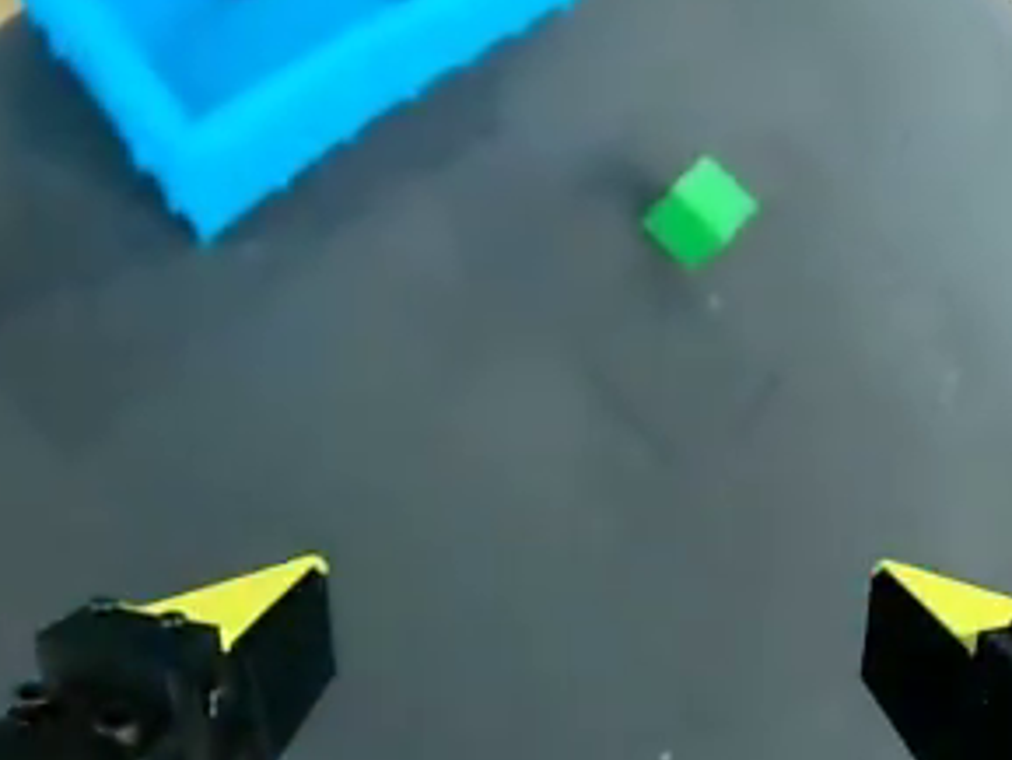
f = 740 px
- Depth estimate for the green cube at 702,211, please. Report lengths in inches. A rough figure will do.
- 12 in
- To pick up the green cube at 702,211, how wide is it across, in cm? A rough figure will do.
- 4 cm
